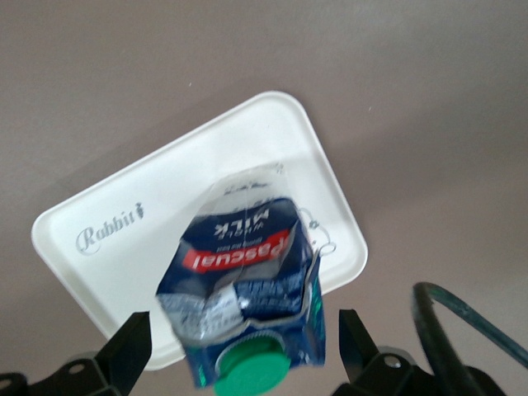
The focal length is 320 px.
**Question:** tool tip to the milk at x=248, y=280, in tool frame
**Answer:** Shift 0.1 inches to the right, 1.1 inches up and 0.9 inches back.

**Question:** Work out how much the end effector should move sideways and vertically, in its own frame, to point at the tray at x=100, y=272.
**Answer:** The in-plane displacement from the gripper axis to the tray at x=100, y=272 amounts to 6.5 inches to the left and 1.6 inches down.

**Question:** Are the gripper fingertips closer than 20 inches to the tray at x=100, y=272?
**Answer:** Yes

